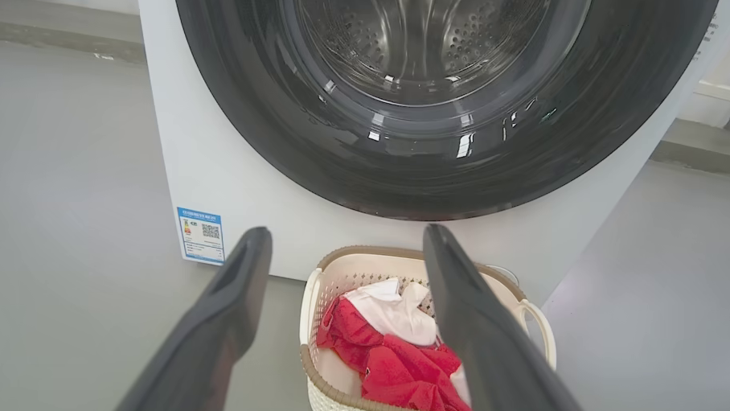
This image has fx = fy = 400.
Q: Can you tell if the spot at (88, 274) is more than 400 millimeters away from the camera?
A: yep
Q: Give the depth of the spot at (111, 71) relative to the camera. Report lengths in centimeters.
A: About 116.3 centimeters.
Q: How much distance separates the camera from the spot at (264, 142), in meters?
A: Depth: 0.436 meters.
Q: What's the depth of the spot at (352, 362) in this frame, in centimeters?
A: The depth is 54.7 centimeters.
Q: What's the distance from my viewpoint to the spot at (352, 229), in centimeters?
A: 55.9 centimeters from the camera.
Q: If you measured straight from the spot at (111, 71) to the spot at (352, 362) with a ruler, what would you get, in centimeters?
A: I get 118.5 centimeters.
